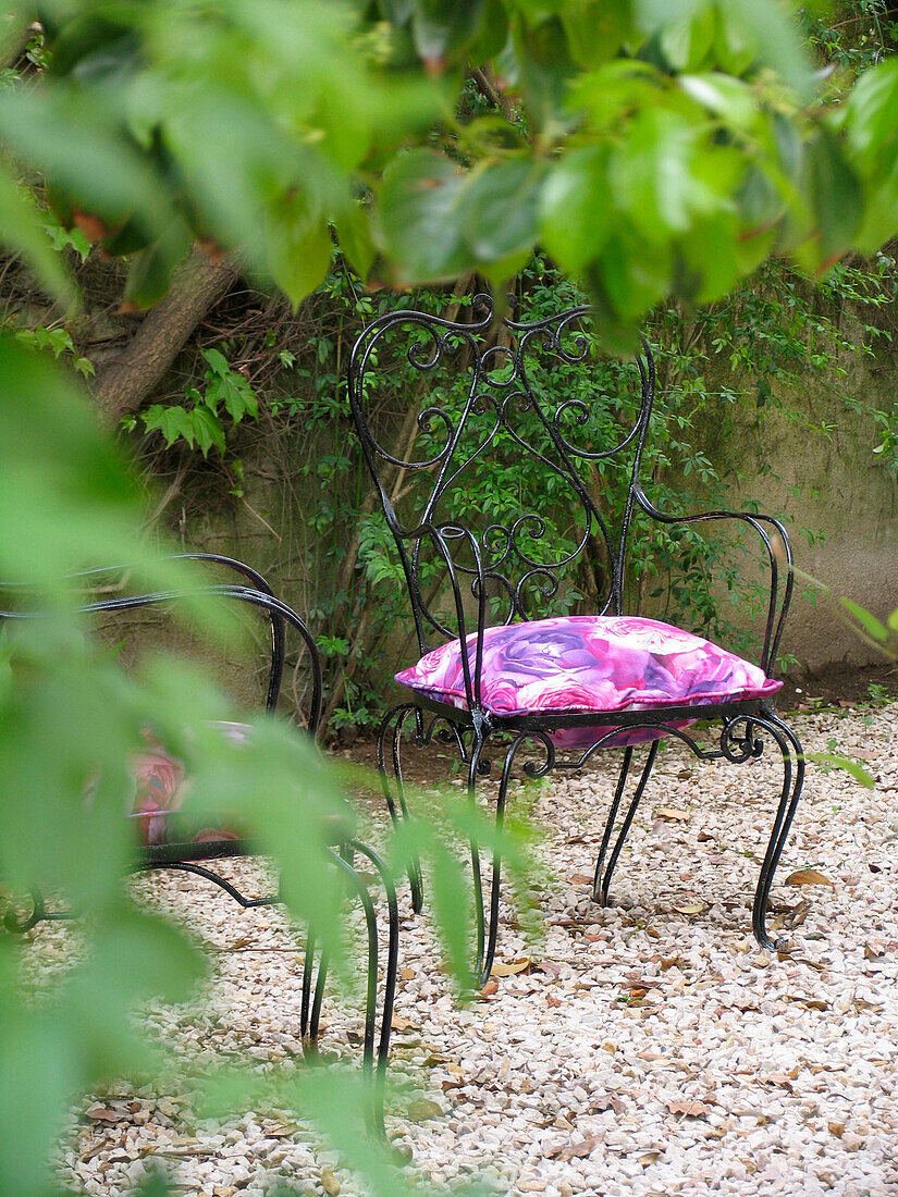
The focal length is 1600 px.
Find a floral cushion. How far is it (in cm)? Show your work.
Position in the image: (590, 673)
Endpoints: (400, 673), (780, 683)
Span in pixels = sqrt((780 - 400)**2 + (683 - 673)**2) = 380 px
Real span ~ 46.6 cm
Depth = focal length * real span / span in pixels = 1600 * 46.6 / 380 = 196.2 cm
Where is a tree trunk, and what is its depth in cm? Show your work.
Position in the image: (162, 335)
Endpoints: (100, 417), (223, 258)
Span in pixels = sqrt((223 - 100)**2 + (417 - 258)**2) = 201 px
Real span ~ 33.6 cm
Depth = focal length * real span / span in pixels = 1600 * 33.6 / 201 = 267.5 cm
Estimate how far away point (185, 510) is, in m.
2.808
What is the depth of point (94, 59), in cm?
96.6
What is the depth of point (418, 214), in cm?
100.9
